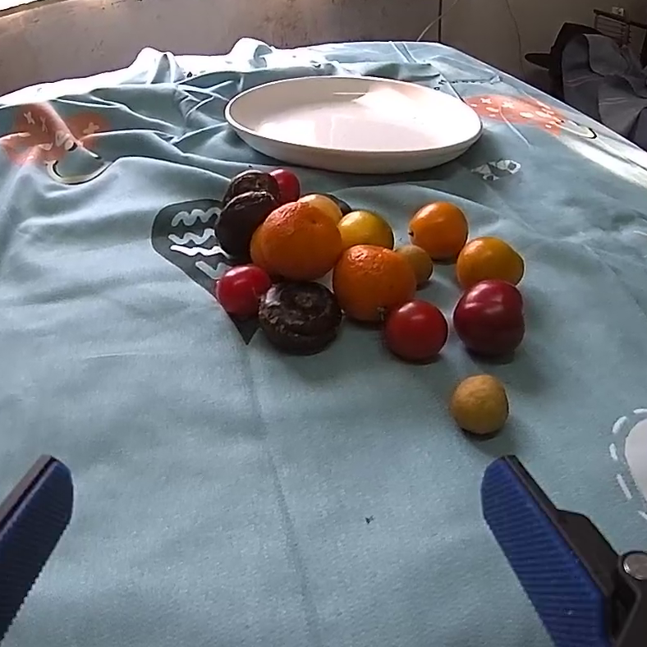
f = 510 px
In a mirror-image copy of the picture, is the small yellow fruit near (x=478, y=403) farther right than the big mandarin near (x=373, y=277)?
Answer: no
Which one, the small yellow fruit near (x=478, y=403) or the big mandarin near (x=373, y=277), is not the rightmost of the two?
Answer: the big mandarin
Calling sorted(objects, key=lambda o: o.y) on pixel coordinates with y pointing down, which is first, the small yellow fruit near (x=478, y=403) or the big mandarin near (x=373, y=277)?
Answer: the big mandarin
